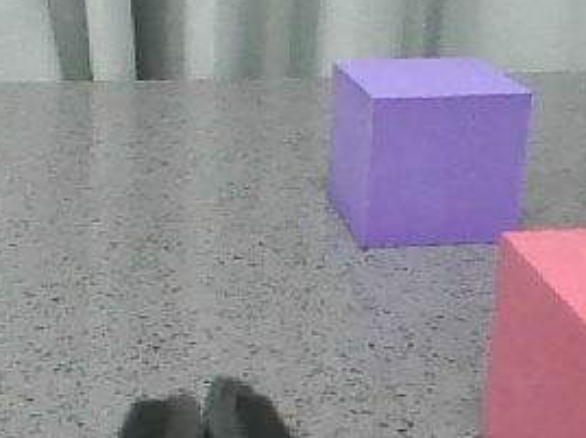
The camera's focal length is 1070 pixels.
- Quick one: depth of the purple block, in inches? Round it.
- 16 inches
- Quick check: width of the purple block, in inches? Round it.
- 3 inches
